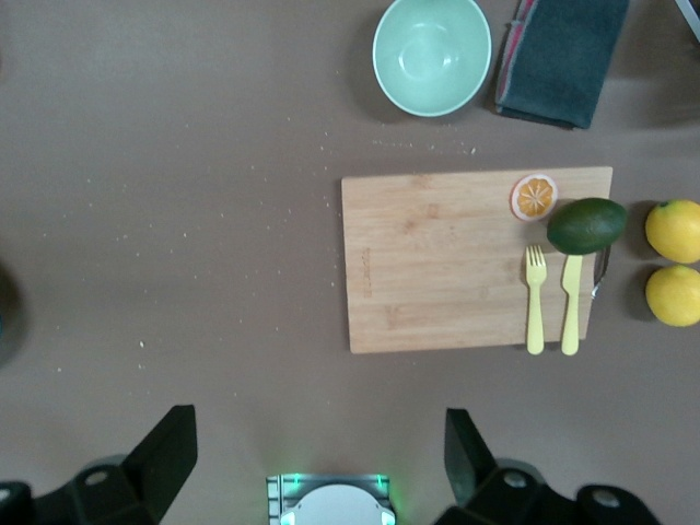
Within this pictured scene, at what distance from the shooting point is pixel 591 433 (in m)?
0.651

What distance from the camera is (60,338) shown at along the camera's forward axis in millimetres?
570

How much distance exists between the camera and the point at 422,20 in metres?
0.437

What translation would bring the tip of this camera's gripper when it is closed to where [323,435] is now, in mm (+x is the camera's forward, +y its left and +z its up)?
(474, 34, -200)

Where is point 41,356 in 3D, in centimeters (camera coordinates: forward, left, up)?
(57.7, 42.9, -12.6)

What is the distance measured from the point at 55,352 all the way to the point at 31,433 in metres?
0.150

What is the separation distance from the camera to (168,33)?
453 millimetres

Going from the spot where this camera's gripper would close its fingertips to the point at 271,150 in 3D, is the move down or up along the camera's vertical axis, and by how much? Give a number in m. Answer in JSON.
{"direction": "up", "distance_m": 0.194}

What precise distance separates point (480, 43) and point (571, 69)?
0.376 feet

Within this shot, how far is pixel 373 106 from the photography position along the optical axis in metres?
0.485

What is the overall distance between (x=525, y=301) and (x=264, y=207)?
0.359m

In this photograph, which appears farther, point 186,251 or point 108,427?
point 108,427

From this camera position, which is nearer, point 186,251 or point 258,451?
point 186,251

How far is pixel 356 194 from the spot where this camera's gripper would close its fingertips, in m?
0.370

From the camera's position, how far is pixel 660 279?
0.543m

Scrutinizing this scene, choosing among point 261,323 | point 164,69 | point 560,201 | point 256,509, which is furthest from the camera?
point 256,509

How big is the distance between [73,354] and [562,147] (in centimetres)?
69.5

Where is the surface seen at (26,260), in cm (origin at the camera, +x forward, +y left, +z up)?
(53.2, 41.4, 0.4)

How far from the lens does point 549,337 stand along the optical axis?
1.893 feet

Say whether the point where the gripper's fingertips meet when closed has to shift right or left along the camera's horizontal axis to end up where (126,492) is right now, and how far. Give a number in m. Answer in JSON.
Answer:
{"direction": "left", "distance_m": 0.045}

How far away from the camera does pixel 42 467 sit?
64.1 cm

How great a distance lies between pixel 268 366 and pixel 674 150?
0.590 meters

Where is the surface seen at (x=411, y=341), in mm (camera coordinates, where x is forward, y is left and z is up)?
(572, -80, -105)

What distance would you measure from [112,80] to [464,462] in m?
0.527

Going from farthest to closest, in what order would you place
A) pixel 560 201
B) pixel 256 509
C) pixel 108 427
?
1. pixel 256 509
2. pixel 108 427
3. pixel 560 201

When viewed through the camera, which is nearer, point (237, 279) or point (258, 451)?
point (237, 279)

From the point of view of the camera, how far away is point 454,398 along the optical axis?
0.622m
